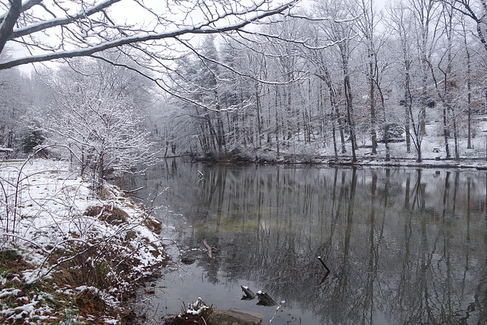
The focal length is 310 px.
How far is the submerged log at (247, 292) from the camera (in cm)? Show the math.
Endpoints: (240, 285), (255, 298)
Actual size ≈ 30.3 cm
Apparent size = √((255 - 240)² + (298 - 285)²) = 20 px
Depth = focal length × actual size / apparent size = 310 × 30.3 / 20 = 469.6 cm
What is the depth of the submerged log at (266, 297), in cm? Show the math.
Endpoints: (256, 296), (276, 303)
Actual size ≈ 32.0 cm
Apparent size = √((276 - 256)² + (303 - 296)²) = 21 px
Depth = focal length × actual size / apparent size = 310 × 32.0 / 21 = 472.4 cm
